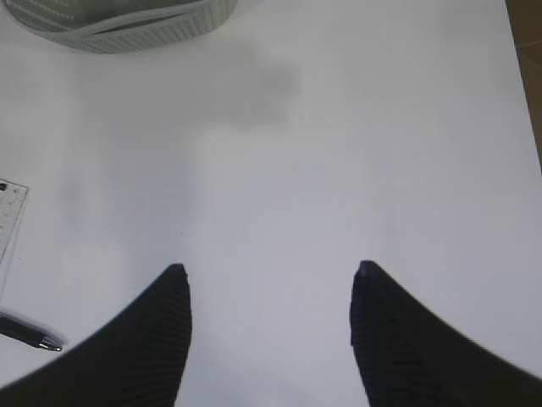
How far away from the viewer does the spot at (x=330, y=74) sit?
Looks like 33.3 centimeters.
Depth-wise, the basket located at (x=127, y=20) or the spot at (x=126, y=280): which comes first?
The basket located at (x=127, y=20) is closer.
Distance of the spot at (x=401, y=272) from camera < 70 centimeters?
Yes.
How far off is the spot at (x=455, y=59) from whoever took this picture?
33.2 centimeters.
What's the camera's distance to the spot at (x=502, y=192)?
Looks like 33.8 centimeters.
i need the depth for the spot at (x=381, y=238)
It's 33.9 centimeters away.
